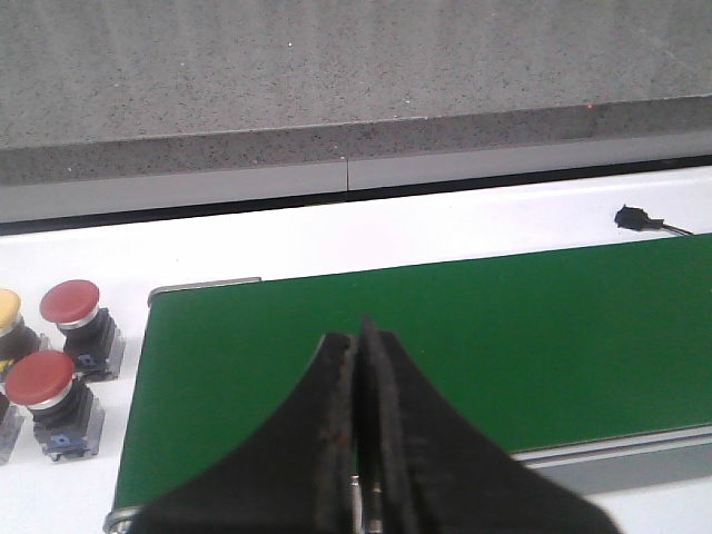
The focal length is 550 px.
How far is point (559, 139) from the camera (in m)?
0.555
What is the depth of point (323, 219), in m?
0.554
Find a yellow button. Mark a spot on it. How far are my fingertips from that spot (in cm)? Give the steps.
Where the fingertips would meet: pixel (354, 400), depth ≈ 11.6 cm
Yellow button: pixel (8, 297), depth ≈ 38.1 cm
Ahead = object depth − fingertip depth = 38.1 − 11.6 = 26.5 cm
Right of the fingertips ≈ -23.9 cm
Down from the fingertips ≈ 0.4 cm
Distance = √(ahead² + right² + down²) = √(26.5² + (-23.9)² + 0.4²) = 35.7 cm
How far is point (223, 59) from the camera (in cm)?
60.9
